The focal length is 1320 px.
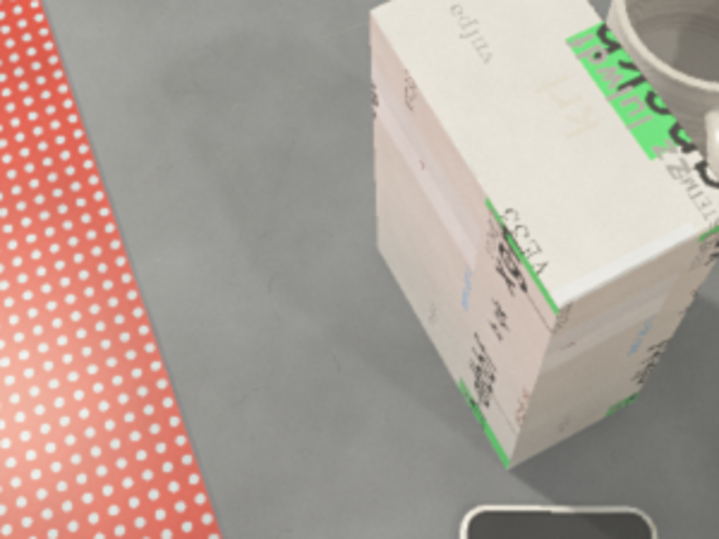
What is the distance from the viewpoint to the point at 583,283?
1.097 ft

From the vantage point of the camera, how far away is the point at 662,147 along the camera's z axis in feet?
1.14

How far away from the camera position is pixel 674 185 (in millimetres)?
343

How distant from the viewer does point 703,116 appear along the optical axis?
481 mm

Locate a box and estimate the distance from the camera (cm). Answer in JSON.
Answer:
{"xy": [535, 195], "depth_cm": 34.3}

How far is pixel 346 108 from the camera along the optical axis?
21.84 inches

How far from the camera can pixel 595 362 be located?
41.1 centimetres

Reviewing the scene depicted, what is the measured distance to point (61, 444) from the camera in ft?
3.75

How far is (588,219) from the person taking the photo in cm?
34.1
